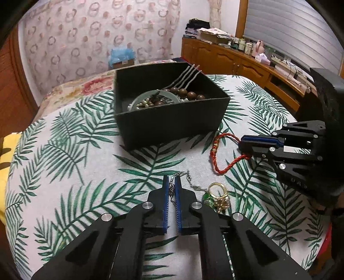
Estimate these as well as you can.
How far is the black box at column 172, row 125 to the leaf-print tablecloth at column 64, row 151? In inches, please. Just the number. 6.2
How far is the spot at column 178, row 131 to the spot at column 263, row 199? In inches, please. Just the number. 5.2
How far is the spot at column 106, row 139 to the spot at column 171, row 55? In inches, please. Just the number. 84.9
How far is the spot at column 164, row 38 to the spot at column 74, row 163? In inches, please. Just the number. 83.8
